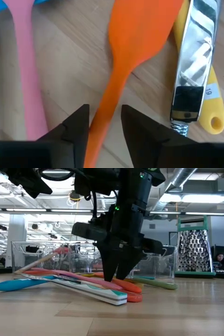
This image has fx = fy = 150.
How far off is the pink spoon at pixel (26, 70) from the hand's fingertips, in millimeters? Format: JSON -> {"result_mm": 61}
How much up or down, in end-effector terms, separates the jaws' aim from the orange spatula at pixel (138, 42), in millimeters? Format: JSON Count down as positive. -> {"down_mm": -46}
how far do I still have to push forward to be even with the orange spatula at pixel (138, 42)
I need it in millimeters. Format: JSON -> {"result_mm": 7}
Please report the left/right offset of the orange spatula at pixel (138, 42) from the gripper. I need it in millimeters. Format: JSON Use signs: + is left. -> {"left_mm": -20}
